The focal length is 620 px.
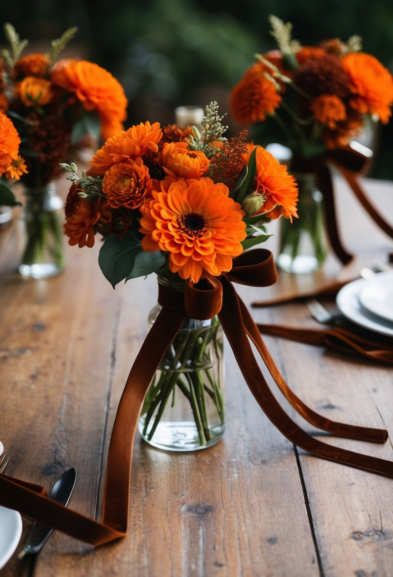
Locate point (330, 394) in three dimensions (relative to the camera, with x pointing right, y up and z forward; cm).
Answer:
(21, -16, 96)

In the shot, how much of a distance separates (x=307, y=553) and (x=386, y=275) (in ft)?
2.27

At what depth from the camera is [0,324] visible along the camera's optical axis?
1174mm

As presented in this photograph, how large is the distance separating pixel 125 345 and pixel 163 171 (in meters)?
0.46

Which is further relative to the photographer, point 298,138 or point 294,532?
point 298,138

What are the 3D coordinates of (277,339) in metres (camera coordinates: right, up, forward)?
(0.14, -0.09, 1.12)

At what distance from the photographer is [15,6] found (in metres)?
4.98

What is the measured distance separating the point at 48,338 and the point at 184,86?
11.6 feet

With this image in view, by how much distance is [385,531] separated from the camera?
688 mm

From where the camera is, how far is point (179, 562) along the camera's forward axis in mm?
647

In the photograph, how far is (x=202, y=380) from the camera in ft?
2.66

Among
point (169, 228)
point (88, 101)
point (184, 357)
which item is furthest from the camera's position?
point (88, 101)

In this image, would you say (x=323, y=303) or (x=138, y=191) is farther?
(x=323, y=303)

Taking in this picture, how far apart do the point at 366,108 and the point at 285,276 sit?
1.25 ft

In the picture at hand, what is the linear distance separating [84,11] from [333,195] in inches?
173

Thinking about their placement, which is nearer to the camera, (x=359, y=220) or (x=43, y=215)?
(x=43, y=215)

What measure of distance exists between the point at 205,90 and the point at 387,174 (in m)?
1.34

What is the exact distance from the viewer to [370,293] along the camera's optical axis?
3.77ft

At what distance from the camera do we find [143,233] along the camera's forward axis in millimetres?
693

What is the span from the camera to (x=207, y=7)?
4828 mm

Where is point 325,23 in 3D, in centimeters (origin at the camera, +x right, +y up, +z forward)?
(87, 179, 421)

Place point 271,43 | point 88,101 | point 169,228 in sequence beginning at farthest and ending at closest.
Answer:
point 271,43, point 88,101, point 169,228

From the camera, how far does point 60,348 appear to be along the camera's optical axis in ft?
3.59
